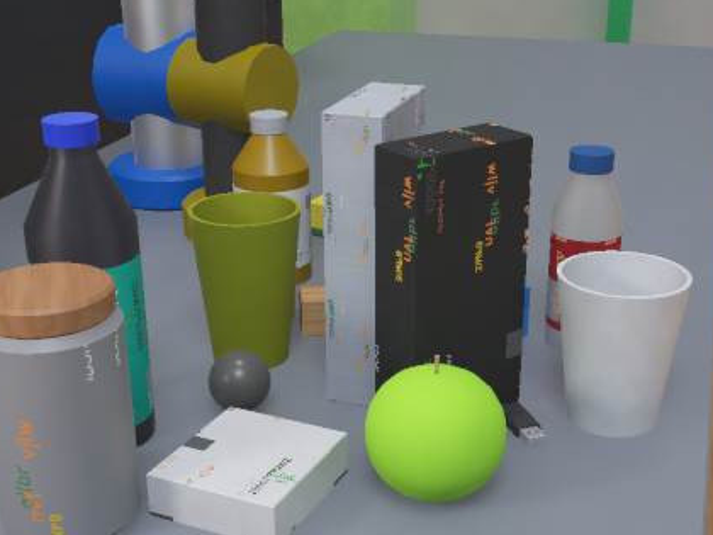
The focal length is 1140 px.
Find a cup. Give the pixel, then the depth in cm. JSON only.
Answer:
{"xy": [247, 270], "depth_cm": 74.3}

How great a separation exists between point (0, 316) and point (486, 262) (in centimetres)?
28.1

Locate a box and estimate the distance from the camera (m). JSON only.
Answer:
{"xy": [248, 476], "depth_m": 0.599}

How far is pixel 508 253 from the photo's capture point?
0.682 m

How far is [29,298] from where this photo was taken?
548 mm

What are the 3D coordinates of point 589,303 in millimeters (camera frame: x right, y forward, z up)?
(135, 654, -21)

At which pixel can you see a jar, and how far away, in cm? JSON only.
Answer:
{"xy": [56, 405], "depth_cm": 54.7}

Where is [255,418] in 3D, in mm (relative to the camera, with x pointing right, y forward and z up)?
(-59, 659, -88)

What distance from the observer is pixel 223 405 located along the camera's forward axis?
2.326 ft

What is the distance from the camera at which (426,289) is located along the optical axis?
0.650m

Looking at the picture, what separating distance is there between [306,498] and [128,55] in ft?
2.003

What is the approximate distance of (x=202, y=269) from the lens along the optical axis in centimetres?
75.7

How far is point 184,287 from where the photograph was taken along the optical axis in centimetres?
92.4

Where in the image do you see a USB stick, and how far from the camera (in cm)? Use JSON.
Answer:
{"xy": [522, 423], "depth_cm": 68.8}

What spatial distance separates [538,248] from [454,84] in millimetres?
709

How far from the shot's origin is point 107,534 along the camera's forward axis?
583 millimetres

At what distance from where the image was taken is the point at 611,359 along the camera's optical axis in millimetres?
663

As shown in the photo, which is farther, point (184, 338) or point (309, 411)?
point (184, 338)

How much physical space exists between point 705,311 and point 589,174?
18.2cm

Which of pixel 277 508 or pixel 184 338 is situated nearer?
pixel 277 508
